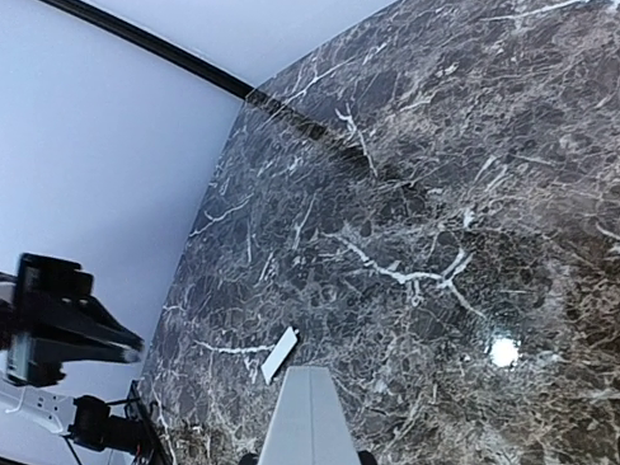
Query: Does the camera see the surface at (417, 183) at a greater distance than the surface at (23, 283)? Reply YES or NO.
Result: YES
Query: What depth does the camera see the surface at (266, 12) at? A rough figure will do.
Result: 70 centimetres
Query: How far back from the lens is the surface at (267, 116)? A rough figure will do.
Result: 77 centimetres
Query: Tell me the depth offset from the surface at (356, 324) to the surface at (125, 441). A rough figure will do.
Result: 30 centimetres
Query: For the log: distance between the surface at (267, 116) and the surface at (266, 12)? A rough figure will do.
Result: 19 centimetres
